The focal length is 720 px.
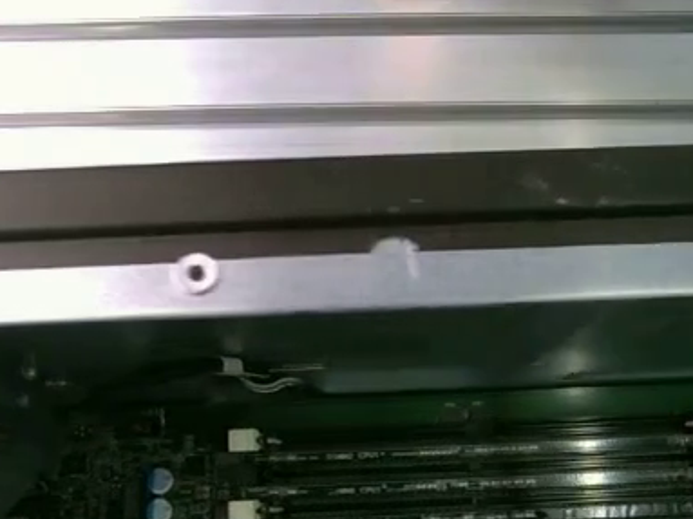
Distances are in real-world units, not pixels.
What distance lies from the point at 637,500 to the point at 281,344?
12.8 centimetres

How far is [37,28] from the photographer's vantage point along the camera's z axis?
0.939 feet

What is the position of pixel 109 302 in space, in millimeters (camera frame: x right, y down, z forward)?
(-27, 5, 81)

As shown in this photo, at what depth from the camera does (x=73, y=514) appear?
212 millimetres

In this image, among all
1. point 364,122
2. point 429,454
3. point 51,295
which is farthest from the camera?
point 364,122

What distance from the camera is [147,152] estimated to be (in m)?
0.269

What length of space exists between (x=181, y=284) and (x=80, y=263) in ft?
0.040

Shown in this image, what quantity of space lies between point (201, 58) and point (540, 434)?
7.40 inches

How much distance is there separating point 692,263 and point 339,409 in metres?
0.154

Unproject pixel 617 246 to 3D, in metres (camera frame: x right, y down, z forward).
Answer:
(0.032, -0.001, 0.086)

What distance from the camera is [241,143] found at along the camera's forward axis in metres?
0.274

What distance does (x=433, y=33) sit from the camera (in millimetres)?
294

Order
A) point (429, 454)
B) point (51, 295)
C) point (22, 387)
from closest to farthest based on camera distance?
point (51, 295)
point (22, 387)
point (429, 454)

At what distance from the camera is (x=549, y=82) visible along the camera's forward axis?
29.0 cm

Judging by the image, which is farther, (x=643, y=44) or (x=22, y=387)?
(x=643, y=44)

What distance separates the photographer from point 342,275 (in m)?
0.083

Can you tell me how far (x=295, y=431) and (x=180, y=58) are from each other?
0.154m

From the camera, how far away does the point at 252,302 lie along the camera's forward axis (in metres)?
0.082

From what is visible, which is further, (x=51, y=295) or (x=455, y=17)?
(x=455, y=17)

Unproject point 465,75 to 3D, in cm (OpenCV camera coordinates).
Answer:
(4.6, -7.2, 28.9)

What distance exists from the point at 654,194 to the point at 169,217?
5.7 cm

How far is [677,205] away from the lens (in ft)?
0.284

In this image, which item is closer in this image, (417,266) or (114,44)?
(417,266)
